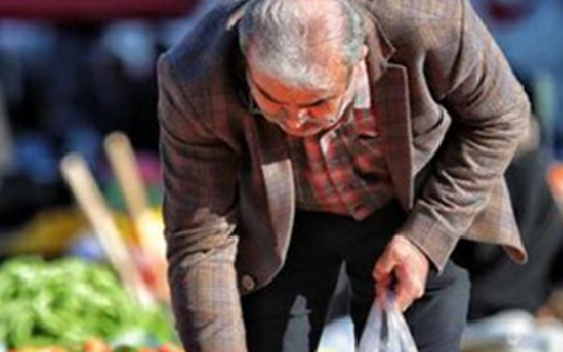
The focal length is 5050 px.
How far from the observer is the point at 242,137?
33.7ft

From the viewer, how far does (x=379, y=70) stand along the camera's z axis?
10.1m

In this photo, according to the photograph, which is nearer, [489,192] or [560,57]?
[489,192]

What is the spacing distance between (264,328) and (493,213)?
22.6 inches

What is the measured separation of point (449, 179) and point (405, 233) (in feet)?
0.48

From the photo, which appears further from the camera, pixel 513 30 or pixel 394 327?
pixel 513 30

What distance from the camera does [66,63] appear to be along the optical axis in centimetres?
4023

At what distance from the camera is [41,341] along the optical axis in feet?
55.6

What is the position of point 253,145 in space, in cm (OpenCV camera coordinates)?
(-6, -6, 1026)

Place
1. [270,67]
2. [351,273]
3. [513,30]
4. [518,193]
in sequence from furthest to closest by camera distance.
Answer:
[513,30], [518,193], [351,273], [270,67]

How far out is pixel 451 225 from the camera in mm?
10618

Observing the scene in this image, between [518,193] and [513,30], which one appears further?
[513,30]

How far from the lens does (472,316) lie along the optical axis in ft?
63.2

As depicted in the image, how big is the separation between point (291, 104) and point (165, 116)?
1024 mm

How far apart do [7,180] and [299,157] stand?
82.2 ft

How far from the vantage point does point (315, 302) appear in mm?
11300

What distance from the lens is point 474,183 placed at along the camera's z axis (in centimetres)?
1059

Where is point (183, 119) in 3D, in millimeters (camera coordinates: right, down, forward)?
(-197, -114, 10153)

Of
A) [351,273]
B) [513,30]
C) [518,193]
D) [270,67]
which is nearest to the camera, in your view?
[270,67]

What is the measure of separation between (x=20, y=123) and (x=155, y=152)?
6.70 ft

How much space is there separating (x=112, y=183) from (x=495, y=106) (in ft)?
79.1

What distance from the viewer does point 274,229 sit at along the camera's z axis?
10.6 m

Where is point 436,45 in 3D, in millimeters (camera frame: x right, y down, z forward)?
(310, -261, 10113)
